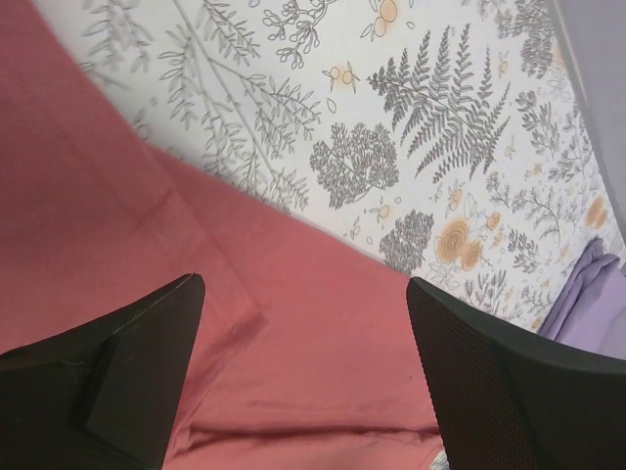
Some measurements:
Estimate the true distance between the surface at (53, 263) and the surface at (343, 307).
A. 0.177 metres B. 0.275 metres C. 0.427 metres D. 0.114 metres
A
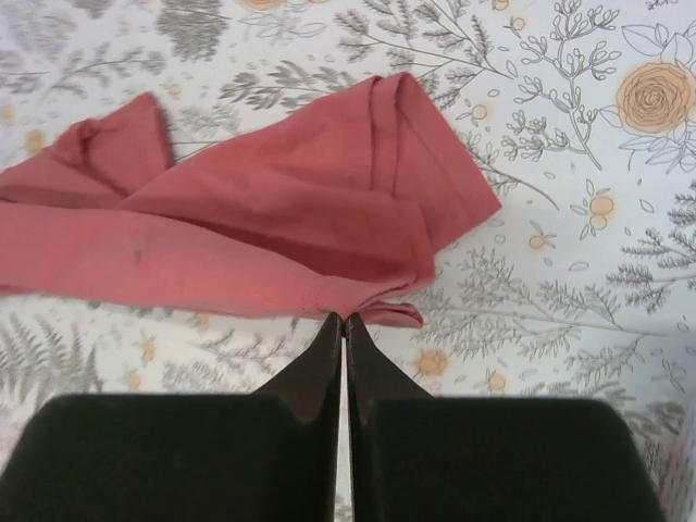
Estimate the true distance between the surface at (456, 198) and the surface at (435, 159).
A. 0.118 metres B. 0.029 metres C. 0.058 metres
B
